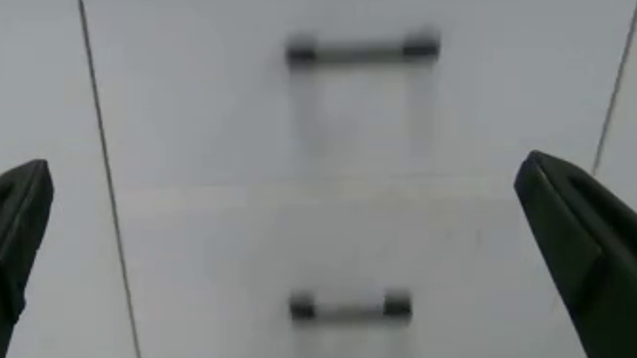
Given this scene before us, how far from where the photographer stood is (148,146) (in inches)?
16.82

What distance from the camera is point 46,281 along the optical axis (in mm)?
449

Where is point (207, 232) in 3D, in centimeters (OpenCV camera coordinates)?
(-8.3, 4.0, 45.6)

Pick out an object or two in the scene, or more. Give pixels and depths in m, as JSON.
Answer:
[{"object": "drawer fronts", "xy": [361, 50], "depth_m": 0.427}]

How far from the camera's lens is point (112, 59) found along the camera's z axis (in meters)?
0.403

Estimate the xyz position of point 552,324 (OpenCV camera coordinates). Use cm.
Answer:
(19.0, 12.1, 53.1)

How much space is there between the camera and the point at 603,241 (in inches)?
4.23

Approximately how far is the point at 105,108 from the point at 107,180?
0.171 ft

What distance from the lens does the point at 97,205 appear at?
43.6 centimetres

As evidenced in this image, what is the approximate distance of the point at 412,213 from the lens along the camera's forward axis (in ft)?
1.568

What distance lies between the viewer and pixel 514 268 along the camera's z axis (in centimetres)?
50.8

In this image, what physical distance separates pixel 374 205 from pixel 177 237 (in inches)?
5.84

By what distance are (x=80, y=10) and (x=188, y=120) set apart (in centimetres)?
9.9

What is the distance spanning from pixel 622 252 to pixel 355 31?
33.7 cm

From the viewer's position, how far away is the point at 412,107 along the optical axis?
0.449 meters
